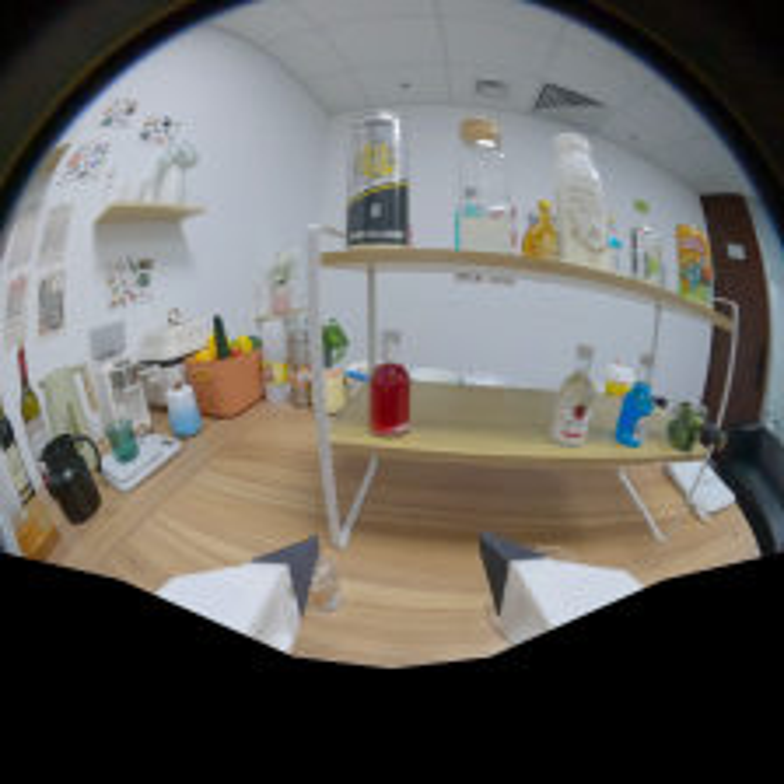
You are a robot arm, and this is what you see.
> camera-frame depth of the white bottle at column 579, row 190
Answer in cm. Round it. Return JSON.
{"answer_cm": 18}
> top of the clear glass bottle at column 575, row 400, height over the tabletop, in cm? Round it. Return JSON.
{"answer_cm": 23}
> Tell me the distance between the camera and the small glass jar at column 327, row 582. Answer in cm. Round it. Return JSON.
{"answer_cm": 24}
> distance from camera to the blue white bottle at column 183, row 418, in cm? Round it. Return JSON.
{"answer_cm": 57}
